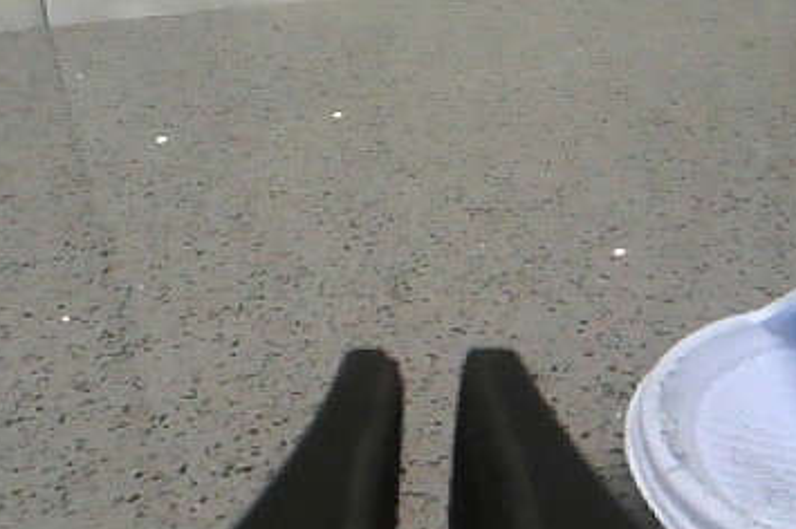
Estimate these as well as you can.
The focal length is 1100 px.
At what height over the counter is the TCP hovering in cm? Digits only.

9.5

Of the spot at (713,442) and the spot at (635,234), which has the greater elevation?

spot at (713,442)

